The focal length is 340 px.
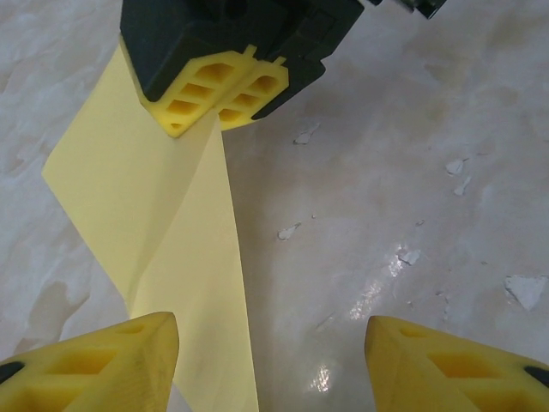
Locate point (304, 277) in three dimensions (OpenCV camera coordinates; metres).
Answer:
(0.016, 0.030, 0.149)

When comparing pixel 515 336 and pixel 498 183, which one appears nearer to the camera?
pixel 515 336

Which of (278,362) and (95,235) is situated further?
(95,235)

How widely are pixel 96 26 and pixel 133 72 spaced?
0.612 ft

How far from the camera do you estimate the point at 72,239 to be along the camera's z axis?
18.4cm

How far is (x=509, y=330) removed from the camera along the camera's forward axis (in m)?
0.125

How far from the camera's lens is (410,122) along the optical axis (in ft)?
0.545

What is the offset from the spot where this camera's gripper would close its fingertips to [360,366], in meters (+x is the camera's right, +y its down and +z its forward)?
(0.035, 0.027, 0.038)

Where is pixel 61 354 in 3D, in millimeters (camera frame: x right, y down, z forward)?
(-42, 30, 68)

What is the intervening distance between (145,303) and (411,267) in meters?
0.118

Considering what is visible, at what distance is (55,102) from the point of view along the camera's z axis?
0.754 feet

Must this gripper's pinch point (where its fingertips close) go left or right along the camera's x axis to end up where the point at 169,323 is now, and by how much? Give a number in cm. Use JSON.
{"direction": "left", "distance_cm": 2.7}

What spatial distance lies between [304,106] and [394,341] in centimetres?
13.8

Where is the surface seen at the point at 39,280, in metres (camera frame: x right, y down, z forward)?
(-0.123, 0.038, 0.179)

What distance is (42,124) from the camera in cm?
22.4

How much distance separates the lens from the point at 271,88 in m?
0.119

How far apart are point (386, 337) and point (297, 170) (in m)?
0.104

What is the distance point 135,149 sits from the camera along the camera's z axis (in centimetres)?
16.4

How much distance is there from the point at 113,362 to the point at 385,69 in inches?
7.17

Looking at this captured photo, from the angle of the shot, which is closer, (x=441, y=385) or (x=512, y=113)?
(x=441, y=385)

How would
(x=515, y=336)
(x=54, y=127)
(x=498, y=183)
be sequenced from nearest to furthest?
(x=515, y=336) → (x=498, y=183) → (x=54, y=127)

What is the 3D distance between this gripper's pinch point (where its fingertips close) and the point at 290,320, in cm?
5.3

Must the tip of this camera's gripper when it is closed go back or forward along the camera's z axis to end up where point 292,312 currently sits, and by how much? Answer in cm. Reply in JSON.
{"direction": "forward", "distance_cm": 5.1}

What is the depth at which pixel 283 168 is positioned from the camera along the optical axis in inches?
6.76

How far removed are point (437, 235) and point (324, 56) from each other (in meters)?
0.089

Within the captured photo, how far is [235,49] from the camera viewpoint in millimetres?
93

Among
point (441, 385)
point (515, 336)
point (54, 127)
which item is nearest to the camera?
point (441, 385)
